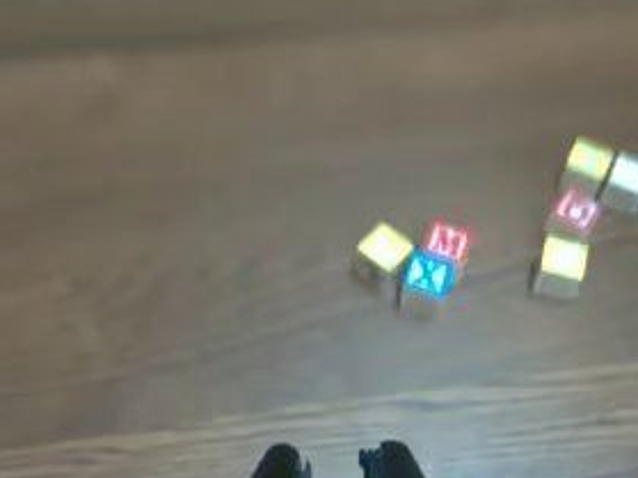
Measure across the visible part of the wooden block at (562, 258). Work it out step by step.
Physical span ≈ 4.3 cm
Edge pixels: (554, 296), (568, 238)
Span in the image = √((568 - 554)² + (296 - 238)²) = 60 px
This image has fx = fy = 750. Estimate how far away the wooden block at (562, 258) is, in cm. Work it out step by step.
Depth = focal length × physical span / span in the image = 750 × 4.3 / 60 = 53.8 cm
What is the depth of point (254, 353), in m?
0.509
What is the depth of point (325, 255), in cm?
56.0
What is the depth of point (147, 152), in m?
0.617
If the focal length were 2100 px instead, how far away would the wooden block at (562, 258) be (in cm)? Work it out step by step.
Depth = focal length × physical span / span in the image = 2100 × 4.3 / 60 = 150.5 cm
